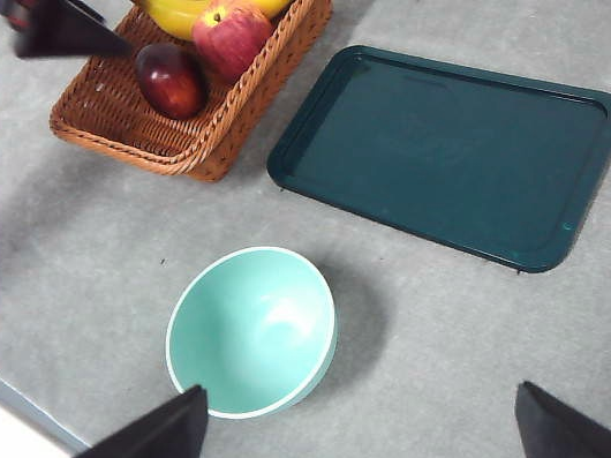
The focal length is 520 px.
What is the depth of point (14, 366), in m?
0.452
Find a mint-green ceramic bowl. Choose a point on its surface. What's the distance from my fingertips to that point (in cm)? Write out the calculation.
Where the fingertips would meet: pixel (366, 400), depth ≈ 12.3 cm
Mint-green ceramic bowl: pixel (251, 332), depth ≈ 39.9 cm
Ahead = object depth - fingertip depth = 39.9 - 12.3 = 27.6 cm
Right of the fingertips ≈ -8.6 cm
Down from the fingertips ≈ 1.4 cm
Straight-line distance = √(ahead² + right² + down²) = √(27.6² + (-8.6)² + 1.4²) = 28.9 cm
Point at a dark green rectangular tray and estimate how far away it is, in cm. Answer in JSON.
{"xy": [450, 150], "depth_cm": 42.8}
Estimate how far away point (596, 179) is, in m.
0.381
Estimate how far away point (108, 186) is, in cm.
51.7
